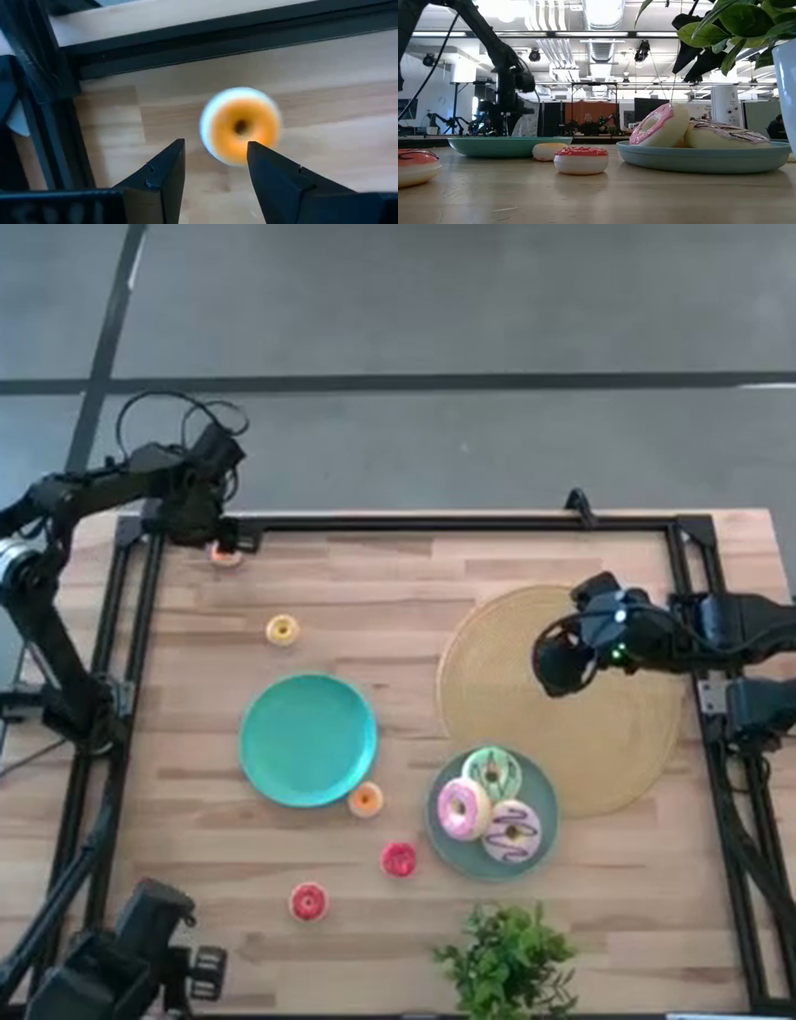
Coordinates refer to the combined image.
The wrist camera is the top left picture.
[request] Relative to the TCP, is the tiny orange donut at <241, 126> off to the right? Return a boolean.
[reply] True
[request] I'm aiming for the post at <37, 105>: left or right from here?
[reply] Left
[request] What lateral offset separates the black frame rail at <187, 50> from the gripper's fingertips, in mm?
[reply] Left by 21 mm
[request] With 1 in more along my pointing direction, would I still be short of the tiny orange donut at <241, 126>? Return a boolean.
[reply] True
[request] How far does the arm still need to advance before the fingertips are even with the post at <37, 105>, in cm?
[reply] 5.1 cm
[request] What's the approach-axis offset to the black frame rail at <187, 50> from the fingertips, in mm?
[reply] 67 mm
